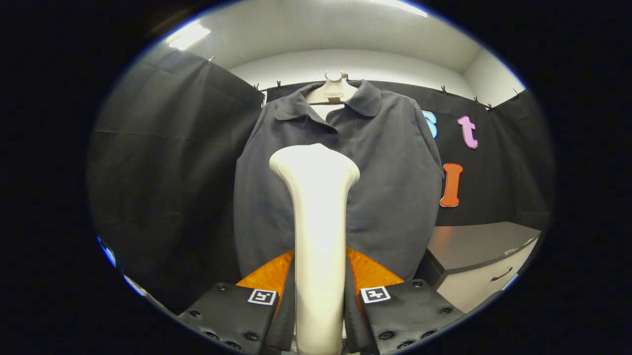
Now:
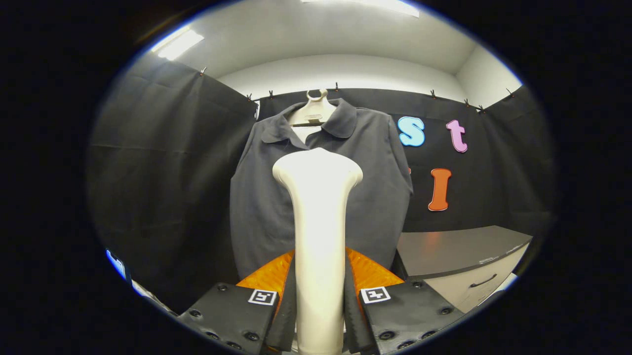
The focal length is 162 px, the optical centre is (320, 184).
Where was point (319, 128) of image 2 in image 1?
[341, 105]
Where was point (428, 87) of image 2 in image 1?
[438, 83]
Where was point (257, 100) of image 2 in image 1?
[265, 91]
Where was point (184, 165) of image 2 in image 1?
[185, 153]
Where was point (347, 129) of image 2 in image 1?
[372, 108]
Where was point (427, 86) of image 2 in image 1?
[437, 82]
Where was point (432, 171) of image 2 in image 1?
[445, 166]
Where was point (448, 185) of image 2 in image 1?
[460, 181]
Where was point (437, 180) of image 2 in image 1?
[449, 175]
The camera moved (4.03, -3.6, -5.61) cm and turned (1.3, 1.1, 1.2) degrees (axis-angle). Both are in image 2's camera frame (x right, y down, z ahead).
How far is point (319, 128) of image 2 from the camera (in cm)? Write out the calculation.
Same point in image 1: (341, 105)
Lens distortion: too large to triangulate
Depth ≈ 39.5 cm
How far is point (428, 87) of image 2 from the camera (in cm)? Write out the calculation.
Same point in image 1: (438, 83)
Lens distortion: too large to triangulate
Depth ≈ 117.2 cm
